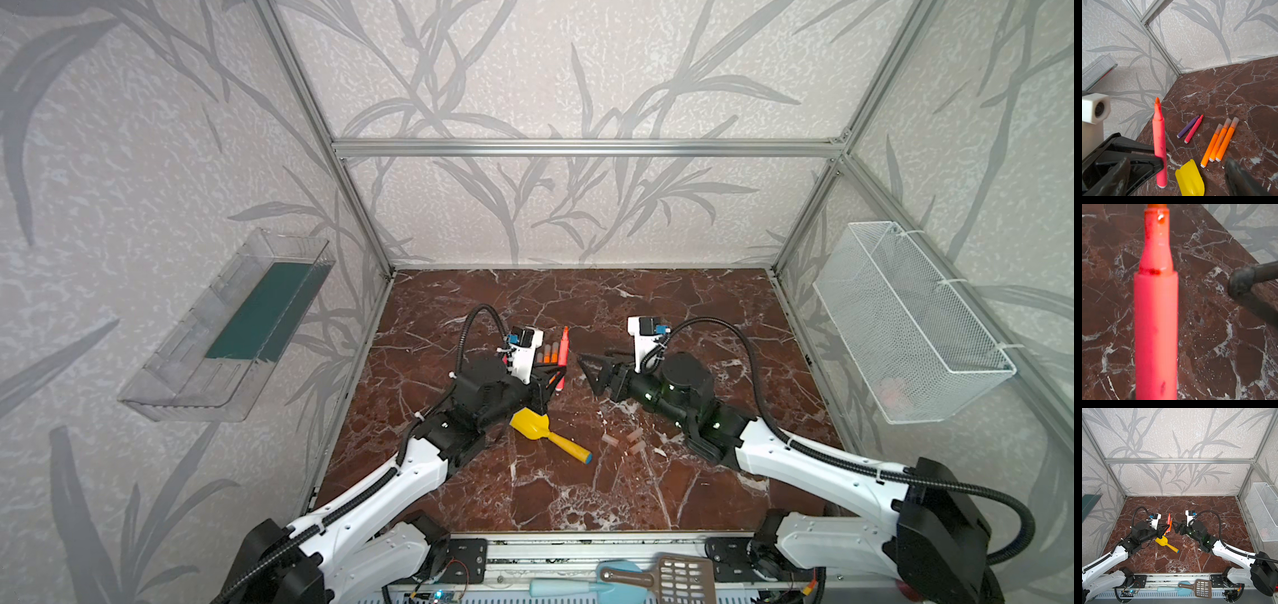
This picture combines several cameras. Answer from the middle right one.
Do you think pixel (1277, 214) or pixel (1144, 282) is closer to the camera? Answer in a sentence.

I'd say pixel (1144, 282).

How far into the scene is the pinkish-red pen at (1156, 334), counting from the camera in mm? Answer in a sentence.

The depth is 78 mm.

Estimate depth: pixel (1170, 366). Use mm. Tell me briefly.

83 mm.

